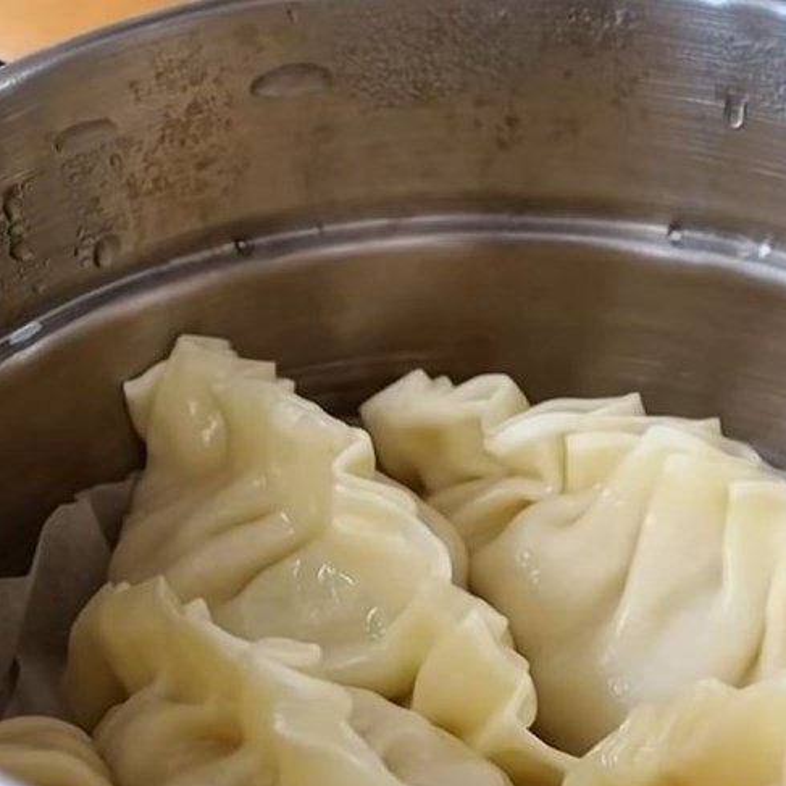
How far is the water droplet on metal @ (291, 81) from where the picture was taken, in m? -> Approximately 0.466 meters.
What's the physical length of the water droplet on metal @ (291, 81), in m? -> My estimate is 0.013 meters.
